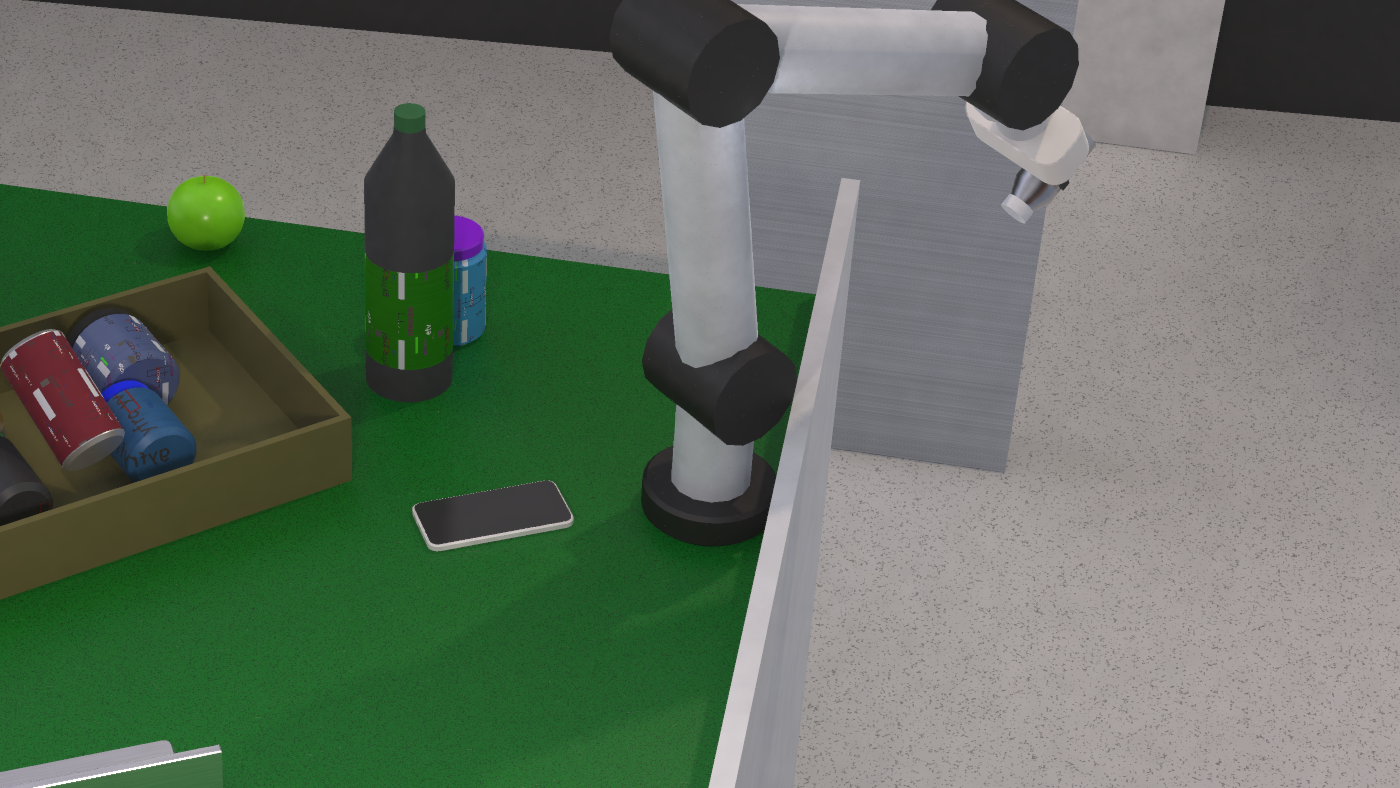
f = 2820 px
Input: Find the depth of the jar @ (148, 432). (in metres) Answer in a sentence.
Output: It's 2.65 meters away.
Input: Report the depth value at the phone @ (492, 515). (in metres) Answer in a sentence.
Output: I'd say 2.68 meters.
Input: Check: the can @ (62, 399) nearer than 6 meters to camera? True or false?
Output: True.
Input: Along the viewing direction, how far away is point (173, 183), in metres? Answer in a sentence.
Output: I'd say 4.68 meters.
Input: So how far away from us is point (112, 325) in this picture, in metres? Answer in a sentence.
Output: The camera is 2.76 meters from point (112, 325).
